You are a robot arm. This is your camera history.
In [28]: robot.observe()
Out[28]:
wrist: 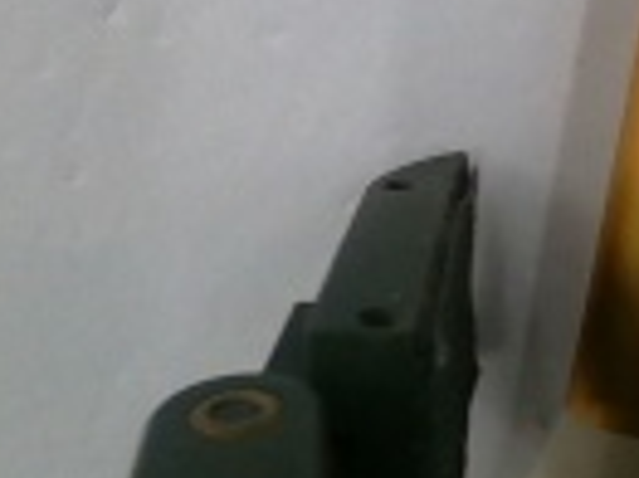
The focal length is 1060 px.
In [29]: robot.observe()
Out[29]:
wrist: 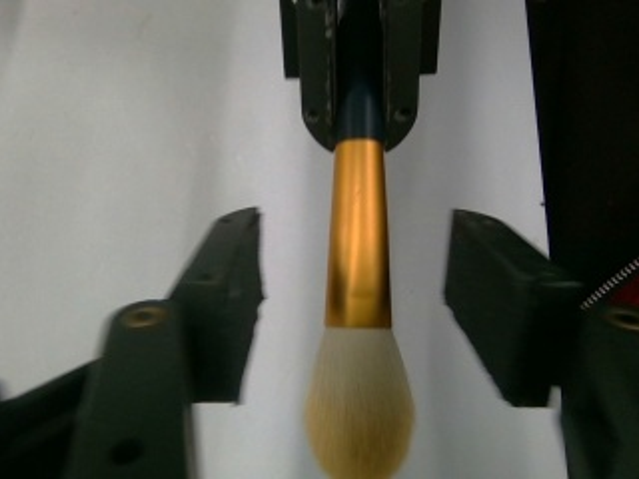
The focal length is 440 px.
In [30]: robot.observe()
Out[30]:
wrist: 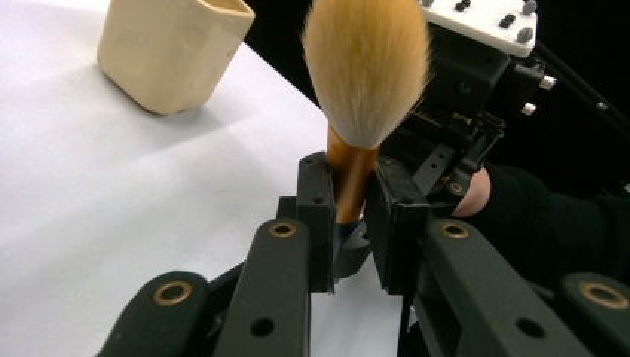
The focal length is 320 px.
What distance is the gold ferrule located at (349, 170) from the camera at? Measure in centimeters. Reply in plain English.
I'd say 9.2 cm.
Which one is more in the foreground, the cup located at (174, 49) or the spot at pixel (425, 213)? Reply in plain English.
Pretty sure it's the spot at pixel (425, 213).
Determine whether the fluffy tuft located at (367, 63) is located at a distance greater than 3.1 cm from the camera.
Yes.
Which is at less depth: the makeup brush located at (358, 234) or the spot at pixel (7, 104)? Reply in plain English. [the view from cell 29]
The makeup brush located at (358, 234) is nearer.
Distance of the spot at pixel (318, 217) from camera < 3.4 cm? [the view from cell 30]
No.
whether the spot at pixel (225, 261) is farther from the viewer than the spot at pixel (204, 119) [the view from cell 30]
No.
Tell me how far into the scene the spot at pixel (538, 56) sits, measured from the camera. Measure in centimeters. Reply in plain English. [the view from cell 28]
10.5 cm or so.
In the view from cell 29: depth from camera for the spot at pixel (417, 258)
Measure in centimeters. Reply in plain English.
The spot at pixel (417, 258) sits about 20.4 cm away.
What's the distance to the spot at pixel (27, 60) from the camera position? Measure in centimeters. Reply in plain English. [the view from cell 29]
20.1 cm.
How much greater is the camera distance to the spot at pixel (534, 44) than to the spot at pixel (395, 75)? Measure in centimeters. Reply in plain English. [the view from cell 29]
It's 12.7 cm farther away.
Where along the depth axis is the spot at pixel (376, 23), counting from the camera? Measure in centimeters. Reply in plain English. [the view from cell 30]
Estimated at 6.7 cm.
